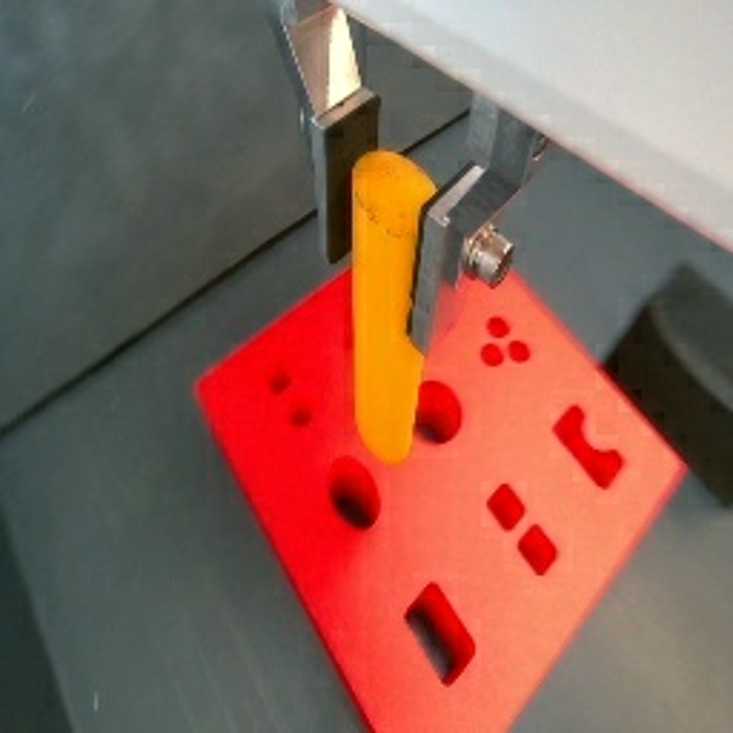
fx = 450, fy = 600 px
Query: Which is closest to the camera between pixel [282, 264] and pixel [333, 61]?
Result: pixel [333, 61]
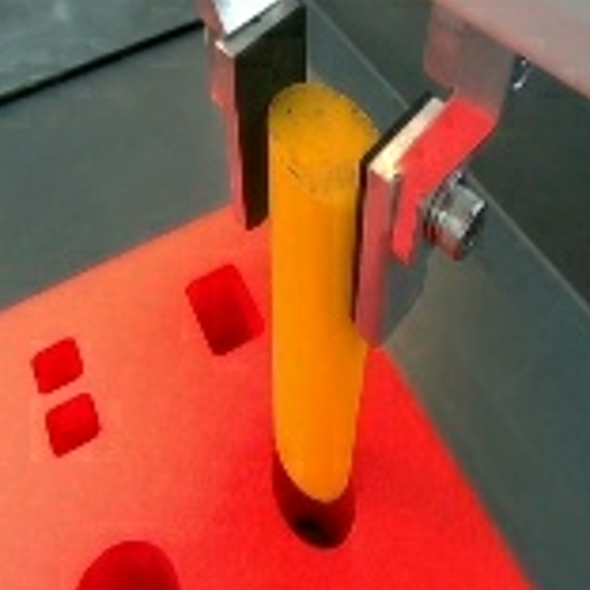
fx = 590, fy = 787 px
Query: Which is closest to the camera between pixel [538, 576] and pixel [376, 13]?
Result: pixel [538, 576]
